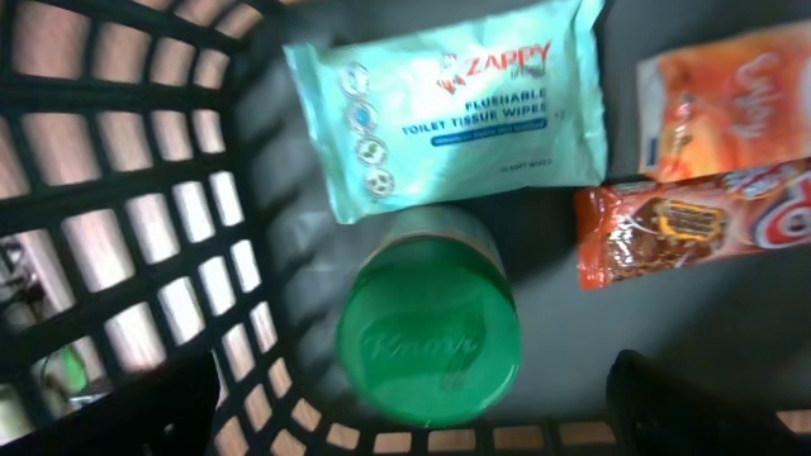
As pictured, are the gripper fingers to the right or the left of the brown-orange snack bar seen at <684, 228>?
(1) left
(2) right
(1)

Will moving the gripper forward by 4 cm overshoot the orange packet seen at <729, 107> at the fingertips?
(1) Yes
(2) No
(2)

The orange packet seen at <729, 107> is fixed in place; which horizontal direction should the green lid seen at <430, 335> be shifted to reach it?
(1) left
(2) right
(2)

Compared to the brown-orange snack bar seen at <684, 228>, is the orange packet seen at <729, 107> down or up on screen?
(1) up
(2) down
(1)

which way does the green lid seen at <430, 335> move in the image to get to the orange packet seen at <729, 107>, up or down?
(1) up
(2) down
(1)

